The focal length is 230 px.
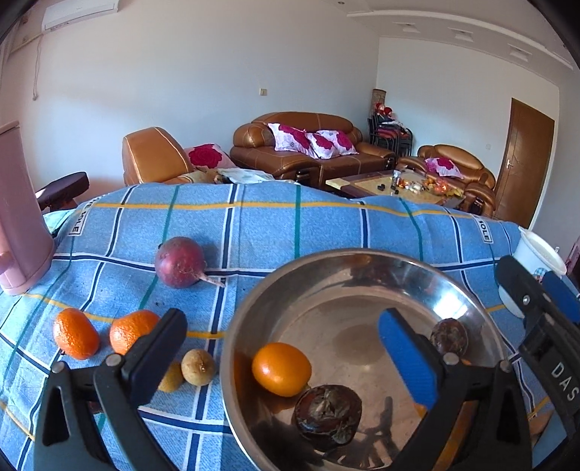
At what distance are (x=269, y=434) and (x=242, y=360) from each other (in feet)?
0.178

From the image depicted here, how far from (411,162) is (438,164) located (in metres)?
0.423

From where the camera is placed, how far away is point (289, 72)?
7.991 feet

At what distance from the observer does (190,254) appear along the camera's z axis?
0.202m

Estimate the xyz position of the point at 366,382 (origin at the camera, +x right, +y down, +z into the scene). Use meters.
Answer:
(0.060, 0.112, 0.146)

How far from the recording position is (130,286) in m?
0.197

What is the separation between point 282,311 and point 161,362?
128mm

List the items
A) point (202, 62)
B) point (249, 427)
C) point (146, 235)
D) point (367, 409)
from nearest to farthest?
point (249, 427) → point (367, 409) → point (146, 235) → point (202, 62)

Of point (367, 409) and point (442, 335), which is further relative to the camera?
point (442, 335)

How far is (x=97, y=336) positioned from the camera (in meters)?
0.131

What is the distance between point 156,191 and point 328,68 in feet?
11.662

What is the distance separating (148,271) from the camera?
226 millimetres

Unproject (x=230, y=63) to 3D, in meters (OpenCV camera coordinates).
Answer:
(-0.616, -1.871, 1.941)

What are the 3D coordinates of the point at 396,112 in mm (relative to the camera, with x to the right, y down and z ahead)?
(1968, -2273, 3487)

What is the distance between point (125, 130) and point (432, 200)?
2.692m

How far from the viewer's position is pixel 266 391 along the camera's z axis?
5.19 inches

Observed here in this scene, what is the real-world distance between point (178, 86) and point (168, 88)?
0.325 feet

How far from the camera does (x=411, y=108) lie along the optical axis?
3251 mm

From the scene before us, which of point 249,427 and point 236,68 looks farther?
point 236,68

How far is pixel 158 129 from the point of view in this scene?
3.661 ft

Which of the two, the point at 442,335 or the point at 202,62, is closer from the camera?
the point at 442,335

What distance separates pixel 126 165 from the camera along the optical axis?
123.2 centimetres

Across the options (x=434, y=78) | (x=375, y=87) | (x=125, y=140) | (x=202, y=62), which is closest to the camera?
(x=125, y=140)
